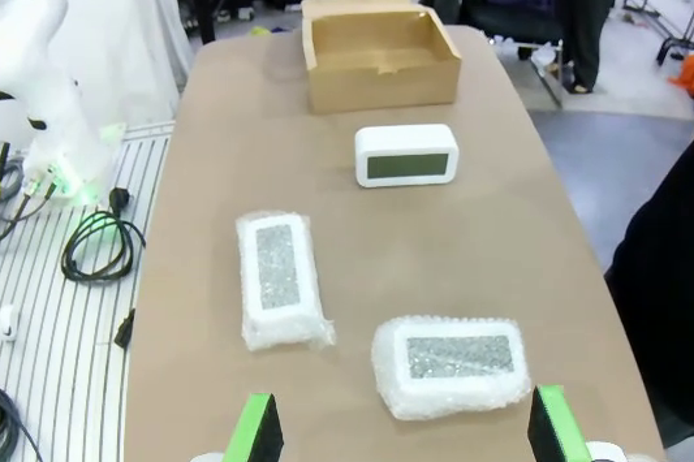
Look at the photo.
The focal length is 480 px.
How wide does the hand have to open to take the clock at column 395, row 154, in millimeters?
Around 83 mm.
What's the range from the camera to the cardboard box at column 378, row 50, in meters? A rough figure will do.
Around 0.85 m.
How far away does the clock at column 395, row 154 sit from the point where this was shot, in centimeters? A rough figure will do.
Around 60 cm.
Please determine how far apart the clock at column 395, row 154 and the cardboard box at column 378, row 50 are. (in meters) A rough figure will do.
Around 0.37 m.
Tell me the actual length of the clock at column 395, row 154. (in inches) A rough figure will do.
Around 5 in.
